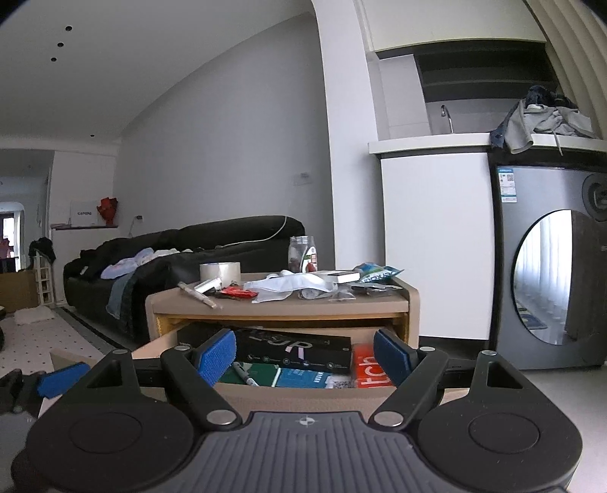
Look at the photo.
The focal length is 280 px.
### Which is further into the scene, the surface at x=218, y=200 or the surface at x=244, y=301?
surface at x=218, y=200

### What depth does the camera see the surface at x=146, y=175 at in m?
2.94

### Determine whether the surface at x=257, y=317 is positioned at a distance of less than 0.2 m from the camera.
No.

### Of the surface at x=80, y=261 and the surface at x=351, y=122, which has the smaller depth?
surface at x=351, y=122

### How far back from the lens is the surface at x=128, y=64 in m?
1.83

